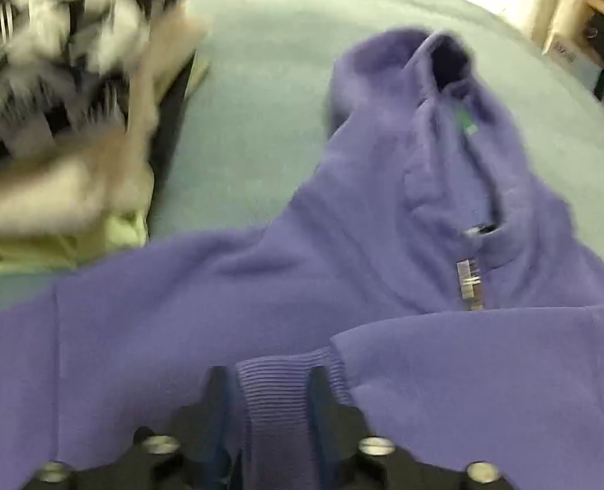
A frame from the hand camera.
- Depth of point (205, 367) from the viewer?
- 14.9cm
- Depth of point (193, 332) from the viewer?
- 15.7cm
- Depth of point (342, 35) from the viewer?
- 41.1cm
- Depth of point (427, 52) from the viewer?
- 29.2cm
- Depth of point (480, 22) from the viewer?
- 62.0cm
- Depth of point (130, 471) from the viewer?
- 5.9cm
